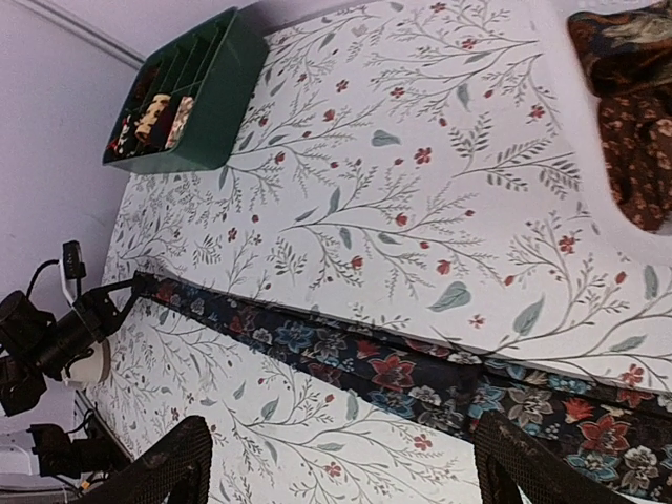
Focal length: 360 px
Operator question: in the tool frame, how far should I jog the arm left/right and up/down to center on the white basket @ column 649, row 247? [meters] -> Shift 0.133 meters right and 0.040 meters up.
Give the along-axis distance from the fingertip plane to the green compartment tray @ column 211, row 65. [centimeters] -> Approx. 38.4 centimeters.
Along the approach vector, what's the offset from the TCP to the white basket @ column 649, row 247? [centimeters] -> About 4.0 centimeters, forward only.
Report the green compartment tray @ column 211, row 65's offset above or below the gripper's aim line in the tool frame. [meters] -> It's 0.129 meters up.
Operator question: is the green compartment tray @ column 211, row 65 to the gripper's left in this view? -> Yes
